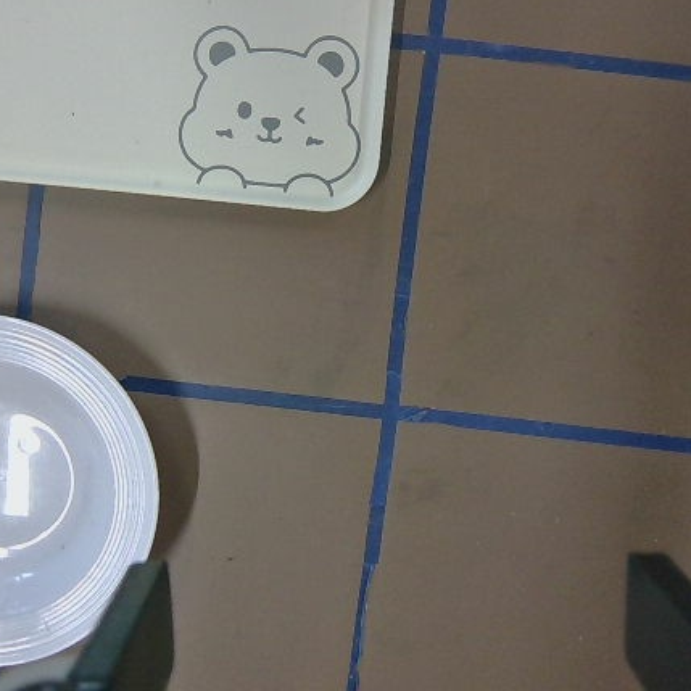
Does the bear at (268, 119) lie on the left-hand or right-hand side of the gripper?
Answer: left
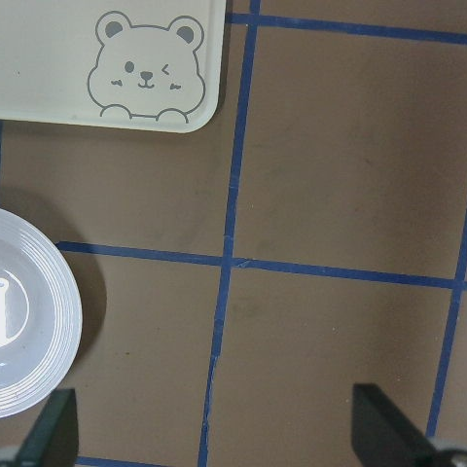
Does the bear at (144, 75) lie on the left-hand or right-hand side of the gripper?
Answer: left
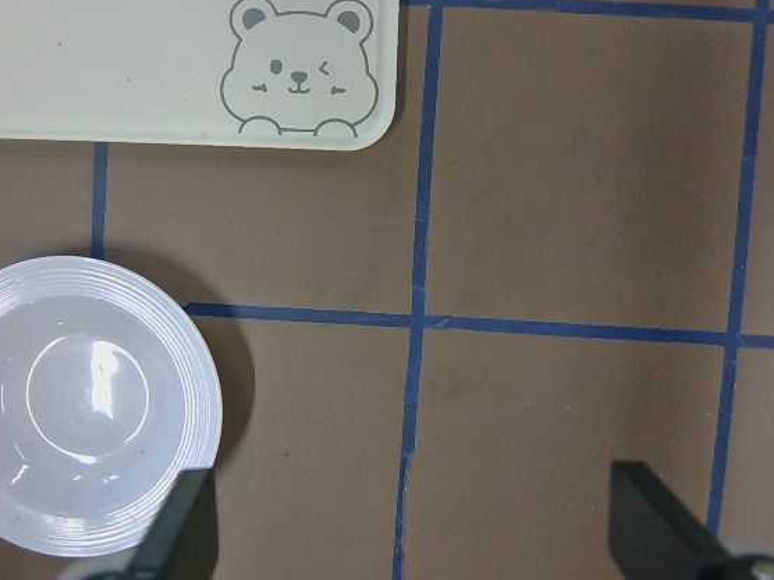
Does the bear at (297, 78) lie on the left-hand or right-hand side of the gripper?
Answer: left
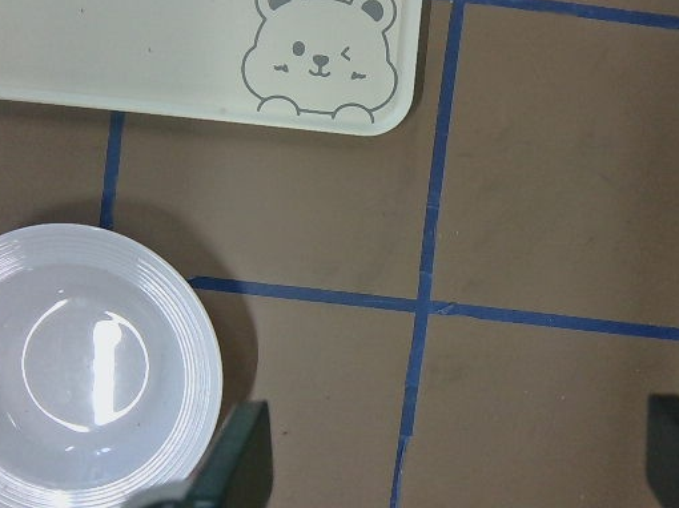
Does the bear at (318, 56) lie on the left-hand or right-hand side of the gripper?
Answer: left
